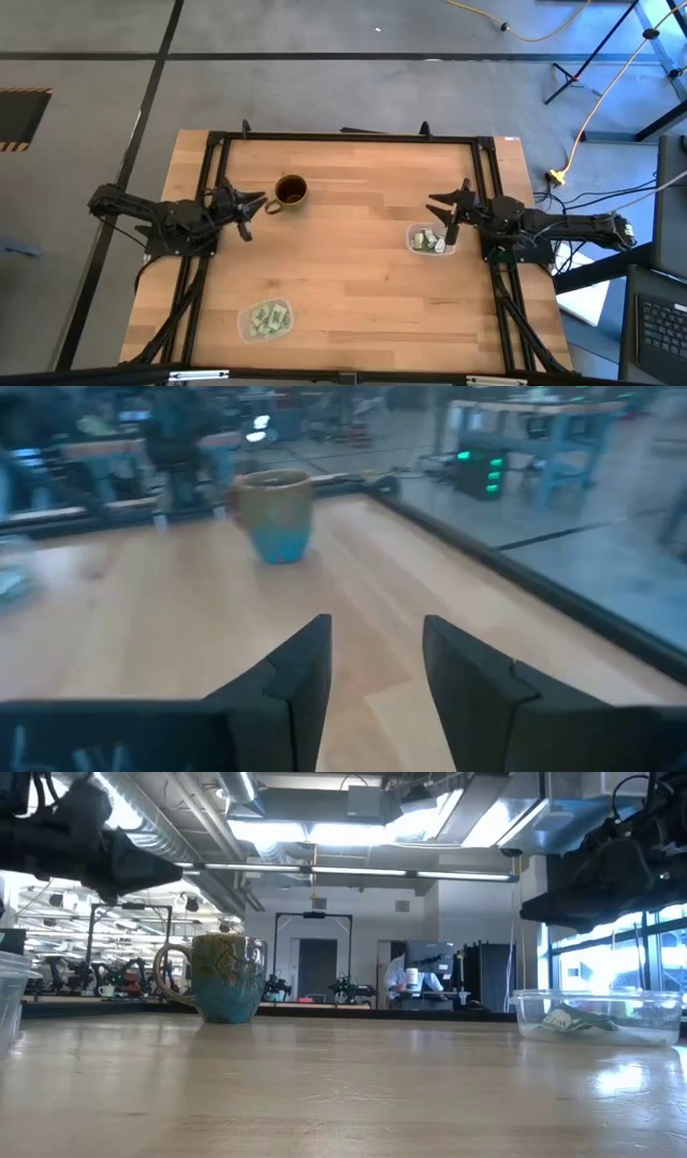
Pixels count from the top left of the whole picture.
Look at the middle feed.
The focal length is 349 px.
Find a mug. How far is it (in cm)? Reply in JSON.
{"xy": [277, 514], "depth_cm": 43.8}
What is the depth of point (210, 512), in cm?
68.0
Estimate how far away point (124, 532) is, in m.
0.603
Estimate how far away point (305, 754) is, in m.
0.068
